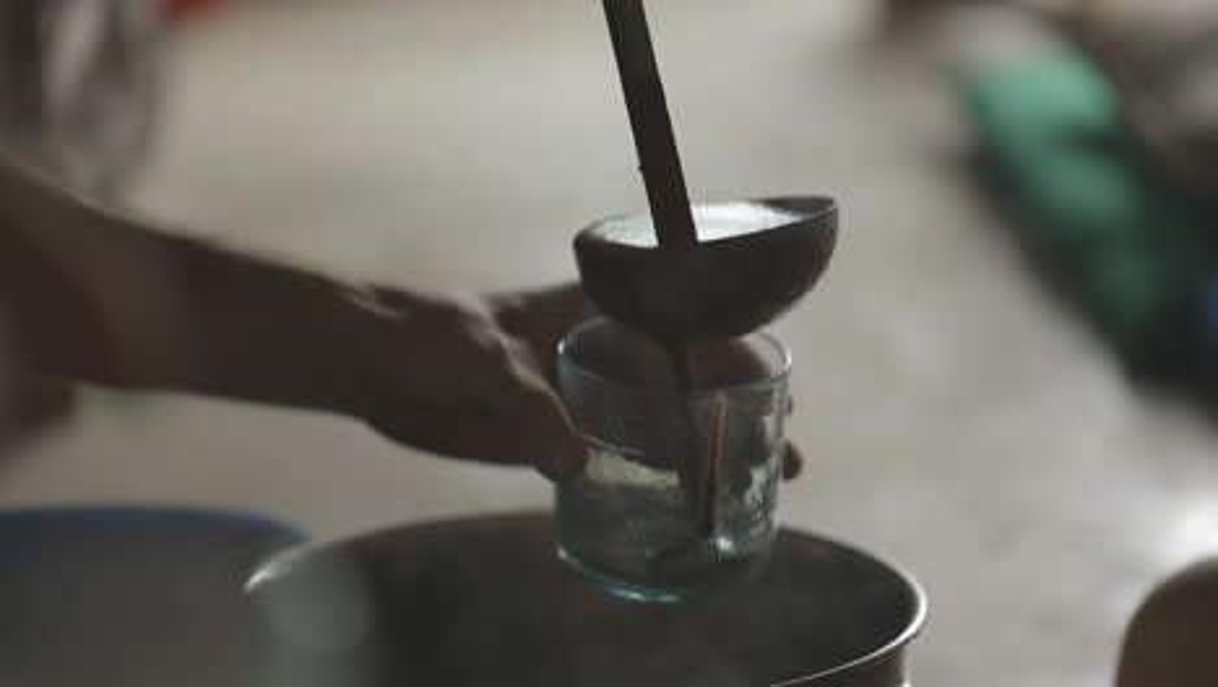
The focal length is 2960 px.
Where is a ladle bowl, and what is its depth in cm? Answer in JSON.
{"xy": [709, 269], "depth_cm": 98.4}
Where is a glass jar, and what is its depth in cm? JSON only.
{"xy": [672, 461], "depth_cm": 101.9}
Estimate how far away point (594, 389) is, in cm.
104.0
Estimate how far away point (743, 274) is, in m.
0.990
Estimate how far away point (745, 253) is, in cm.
98.9
